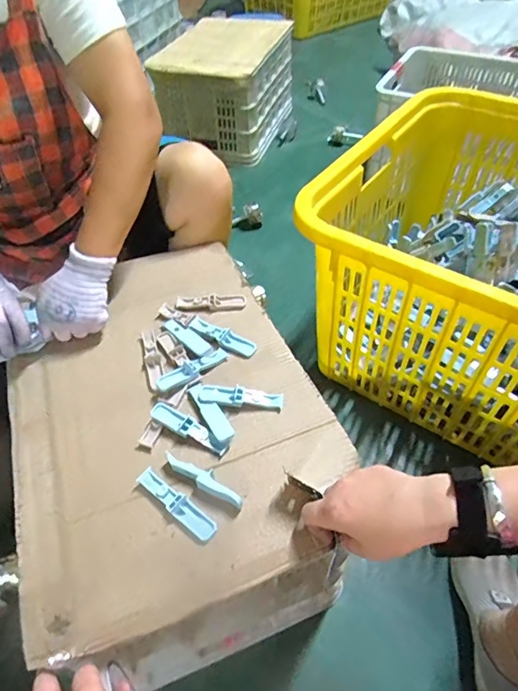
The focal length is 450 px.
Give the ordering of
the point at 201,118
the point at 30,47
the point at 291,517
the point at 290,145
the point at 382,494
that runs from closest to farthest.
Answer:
the point at 382,494 < the point at 291,517 < the point at 30,47 < the point at 201,118 < the point at 290,145

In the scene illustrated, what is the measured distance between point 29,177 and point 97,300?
0.24 meters

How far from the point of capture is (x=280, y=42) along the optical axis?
1714 millimetres

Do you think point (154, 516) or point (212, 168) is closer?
point (154, 516)

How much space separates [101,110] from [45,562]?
0.56 meters

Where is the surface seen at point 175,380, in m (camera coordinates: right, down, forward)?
(-0.102, 0.043, 0.556)

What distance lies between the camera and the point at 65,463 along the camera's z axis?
1.671 ft

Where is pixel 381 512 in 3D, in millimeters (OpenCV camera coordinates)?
(99, 135, 367)

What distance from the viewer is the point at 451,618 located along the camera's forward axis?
2.197 feet

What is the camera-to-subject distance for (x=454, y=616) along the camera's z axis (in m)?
0.67

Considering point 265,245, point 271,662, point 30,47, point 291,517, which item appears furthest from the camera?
point 265,245

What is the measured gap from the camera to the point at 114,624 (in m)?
0.40

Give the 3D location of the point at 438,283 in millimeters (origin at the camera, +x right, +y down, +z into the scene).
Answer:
(224, -77, 565)

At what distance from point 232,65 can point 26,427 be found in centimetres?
142.1

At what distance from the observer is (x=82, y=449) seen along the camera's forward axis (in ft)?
1.71

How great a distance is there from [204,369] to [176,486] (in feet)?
0.50

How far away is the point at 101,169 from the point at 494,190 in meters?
0.79

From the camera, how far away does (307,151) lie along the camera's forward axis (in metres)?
1.83

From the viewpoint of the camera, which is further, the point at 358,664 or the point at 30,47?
the point at 358,664

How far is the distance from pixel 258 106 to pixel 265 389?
1352mm

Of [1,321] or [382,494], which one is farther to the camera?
[1,321]

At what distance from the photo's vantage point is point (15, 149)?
63.9cm

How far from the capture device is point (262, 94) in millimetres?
1618
